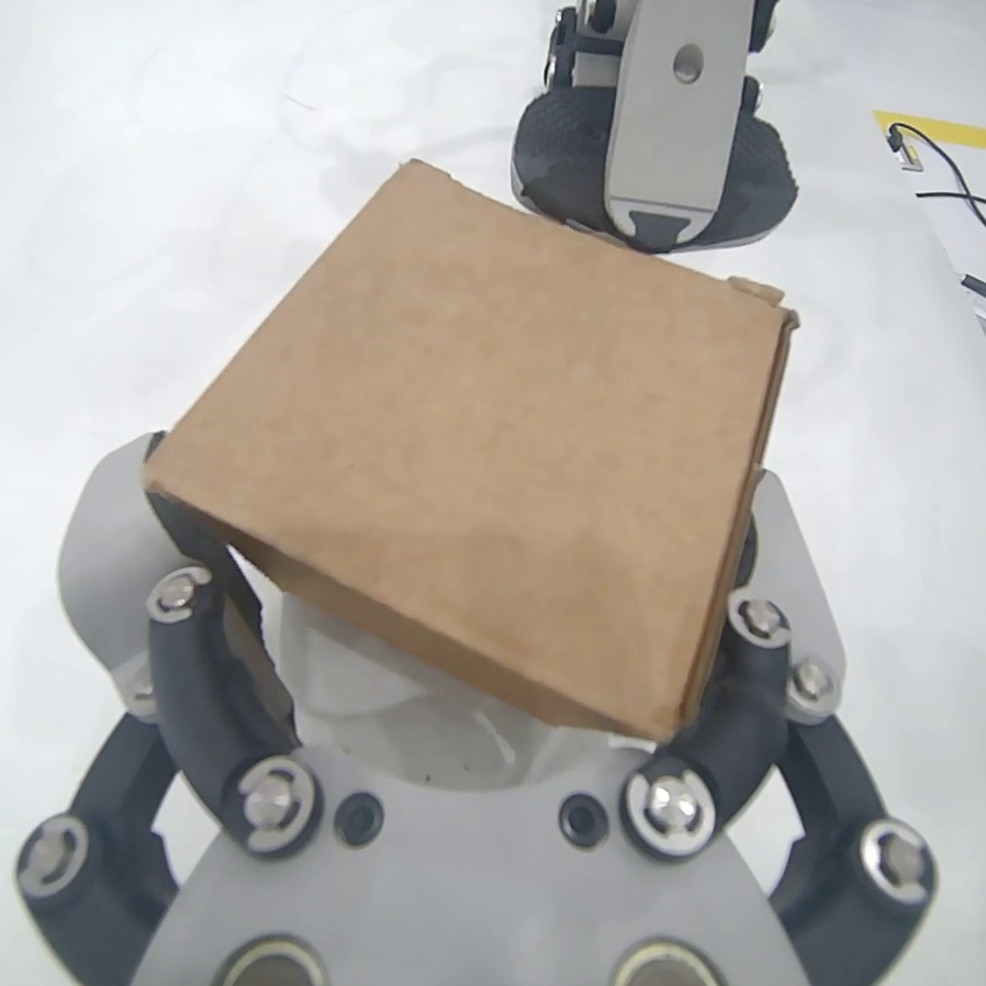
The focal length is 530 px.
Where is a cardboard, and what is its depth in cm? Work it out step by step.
Location: (493, 438)
Opposite edges: (237, 354), (744, 535)
Apparent span = sqrt((744 - 237)^2 + (535 - 354)^2) = 538 px
Physical span: about 8.7 cm
Depth = focal length * physical span / apparent span = 530 * 8.7 / 538 = 8.6 cm
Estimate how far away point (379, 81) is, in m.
0.254
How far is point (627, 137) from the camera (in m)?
0.091
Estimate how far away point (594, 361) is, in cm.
9.1
